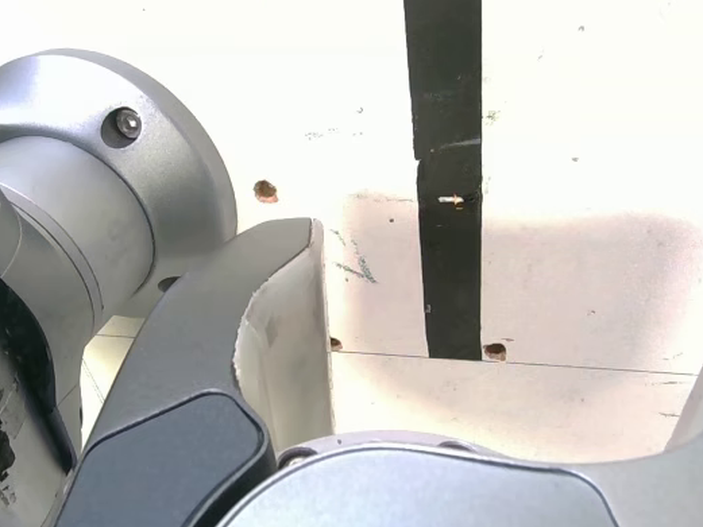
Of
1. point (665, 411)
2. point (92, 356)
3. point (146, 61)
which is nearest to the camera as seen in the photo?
point (146, 61)

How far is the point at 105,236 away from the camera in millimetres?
152

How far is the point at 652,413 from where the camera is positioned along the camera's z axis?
20.2 cm

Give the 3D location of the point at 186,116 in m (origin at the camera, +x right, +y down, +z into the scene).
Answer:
(-0.053, -0.048, 0.168)

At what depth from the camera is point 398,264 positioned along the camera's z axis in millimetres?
188

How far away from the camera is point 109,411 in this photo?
0.236ft

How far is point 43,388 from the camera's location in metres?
0.134

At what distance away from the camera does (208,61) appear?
16.0cm

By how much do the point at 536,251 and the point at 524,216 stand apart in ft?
0.045

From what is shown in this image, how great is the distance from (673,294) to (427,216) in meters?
0.082

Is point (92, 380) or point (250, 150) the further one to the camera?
point (92, 380)

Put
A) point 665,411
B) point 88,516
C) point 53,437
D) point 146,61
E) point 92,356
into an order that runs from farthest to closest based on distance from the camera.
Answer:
point 92,356, point 665,411, point 146,61, point 53,437, point 88,516

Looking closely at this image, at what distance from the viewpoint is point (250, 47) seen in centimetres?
15.6

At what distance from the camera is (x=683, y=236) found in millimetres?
163

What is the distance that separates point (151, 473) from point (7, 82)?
6.07 inches

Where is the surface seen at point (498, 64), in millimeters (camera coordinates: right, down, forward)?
(40, -54, 146)

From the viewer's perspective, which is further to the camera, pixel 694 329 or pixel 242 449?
pixel 694 329

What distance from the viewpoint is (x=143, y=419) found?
0.070 m

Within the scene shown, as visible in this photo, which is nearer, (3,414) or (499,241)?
(3,414)

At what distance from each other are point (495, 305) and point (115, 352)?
0.580 ft

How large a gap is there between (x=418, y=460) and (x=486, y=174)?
12.1cm

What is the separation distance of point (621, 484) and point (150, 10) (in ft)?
0.544

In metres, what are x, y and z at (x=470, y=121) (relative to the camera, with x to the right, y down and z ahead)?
(0.034, -0.041, 0.156)
